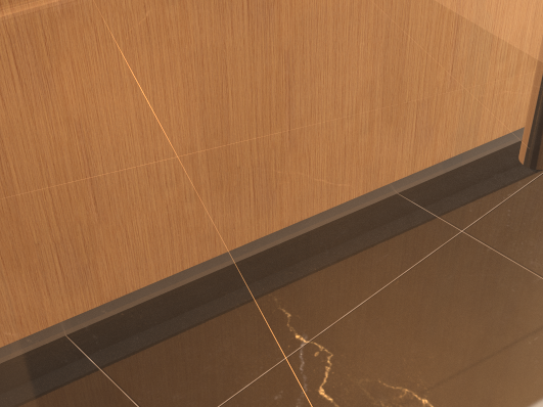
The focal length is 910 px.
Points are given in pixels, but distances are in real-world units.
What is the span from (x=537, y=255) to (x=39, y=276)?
0.35 metres

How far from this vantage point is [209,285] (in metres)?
0.44

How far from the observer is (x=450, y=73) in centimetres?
46

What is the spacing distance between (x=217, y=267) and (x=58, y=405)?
0.33 ft

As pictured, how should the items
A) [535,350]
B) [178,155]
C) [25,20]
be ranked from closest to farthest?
[25,20] → [178,155] → [535,350]

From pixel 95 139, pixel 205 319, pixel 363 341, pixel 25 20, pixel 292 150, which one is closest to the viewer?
pixel 25 20

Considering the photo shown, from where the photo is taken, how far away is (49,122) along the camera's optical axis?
34cm

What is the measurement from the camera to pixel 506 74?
0.48m

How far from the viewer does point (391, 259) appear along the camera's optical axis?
1.69 feet

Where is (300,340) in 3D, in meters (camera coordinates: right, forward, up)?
(0.02, 0.51, -0.08)

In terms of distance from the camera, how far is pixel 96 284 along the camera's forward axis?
0.40 meters

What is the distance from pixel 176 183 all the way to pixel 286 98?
0.20 feet

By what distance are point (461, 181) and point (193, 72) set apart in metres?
0.20

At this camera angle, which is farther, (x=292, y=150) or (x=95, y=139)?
(x=292, y=150)

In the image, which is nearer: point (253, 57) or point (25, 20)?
point (25, 20)

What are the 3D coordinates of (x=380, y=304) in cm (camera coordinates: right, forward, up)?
(6, 54, -6)

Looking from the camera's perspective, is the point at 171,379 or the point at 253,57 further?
the point at 171,379

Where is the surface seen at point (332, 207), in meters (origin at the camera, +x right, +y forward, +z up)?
(0.03, 0.46, 0.00)

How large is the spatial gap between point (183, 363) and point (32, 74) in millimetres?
193

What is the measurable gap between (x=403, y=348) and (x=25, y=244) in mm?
289

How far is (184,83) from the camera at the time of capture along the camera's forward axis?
0.37 meters

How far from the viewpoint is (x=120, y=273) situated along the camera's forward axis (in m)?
0.41

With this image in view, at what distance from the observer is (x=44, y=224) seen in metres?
0.37
